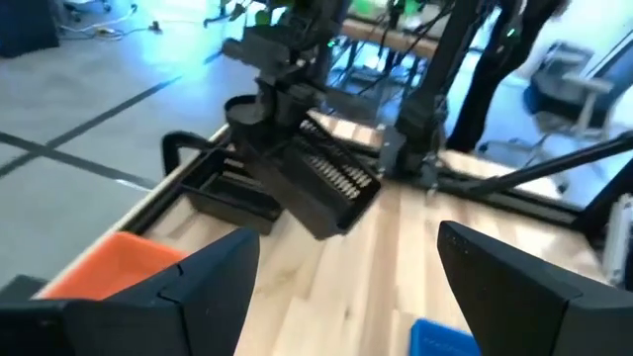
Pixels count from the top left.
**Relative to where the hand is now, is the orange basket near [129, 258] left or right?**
It's left for the orange basket near [129, 258].

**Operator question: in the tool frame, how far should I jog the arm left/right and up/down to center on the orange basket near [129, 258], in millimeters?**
Move the gripper 226mm to the left and 148mm down.

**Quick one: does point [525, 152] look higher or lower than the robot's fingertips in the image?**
Point [525, 152] is higher in the image.

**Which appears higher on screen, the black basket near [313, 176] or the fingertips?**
The black basket near [313, 176] is higher in the image.

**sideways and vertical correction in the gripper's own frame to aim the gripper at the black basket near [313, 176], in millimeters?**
The alignment correction needed for the black basket near [313, 176] in gripper coordinates is 19mm to the left and 68mm down.

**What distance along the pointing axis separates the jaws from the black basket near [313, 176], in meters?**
0.261m or so.

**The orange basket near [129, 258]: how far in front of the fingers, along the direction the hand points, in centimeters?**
The orange basket near [129, 258] is 21.0cm ahead.

